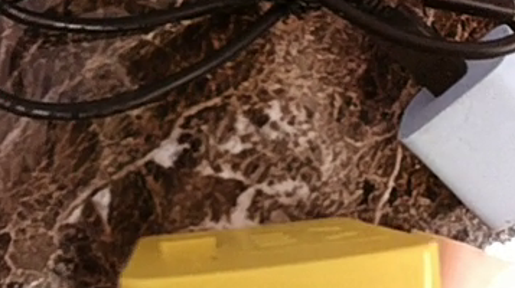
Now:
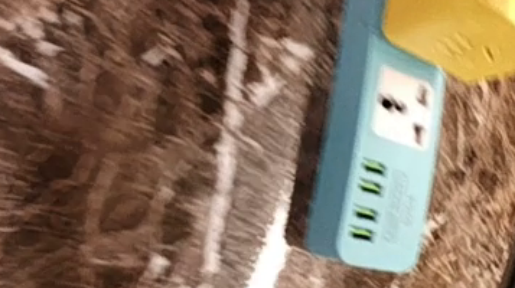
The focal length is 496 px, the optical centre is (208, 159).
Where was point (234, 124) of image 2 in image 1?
out of view
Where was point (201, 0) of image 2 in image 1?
out of view
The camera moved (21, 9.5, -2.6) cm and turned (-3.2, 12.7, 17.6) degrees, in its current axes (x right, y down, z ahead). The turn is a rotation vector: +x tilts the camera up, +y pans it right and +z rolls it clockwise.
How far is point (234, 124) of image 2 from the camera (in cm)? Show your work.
In image 1: out of view, so can't triangulate
Depth ≈ 23.4 cm
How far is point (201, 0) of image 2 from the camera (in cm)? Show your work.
In image 1: out of view, so can't triangulate
Depth ≈ 23.1 cm
